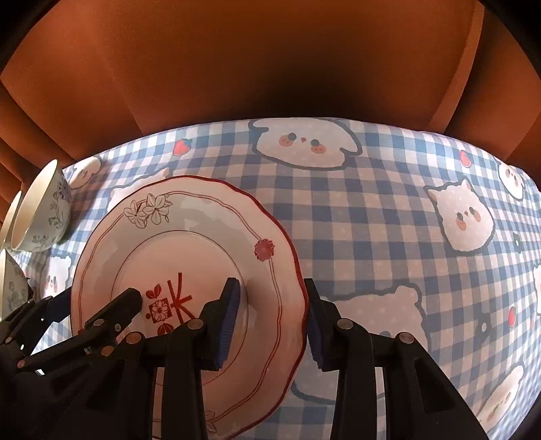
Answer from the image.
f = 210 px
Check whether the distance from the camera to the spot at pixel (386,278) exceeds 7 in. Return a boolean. False
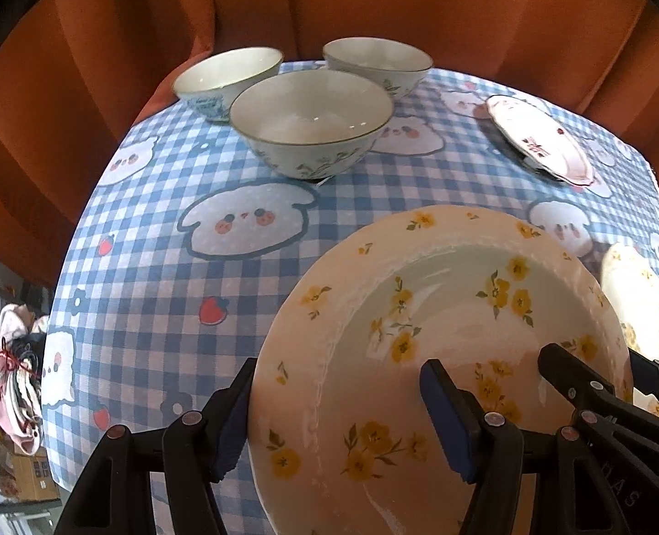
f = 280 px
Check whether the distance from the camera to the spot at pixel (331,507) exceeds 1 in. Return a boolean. True
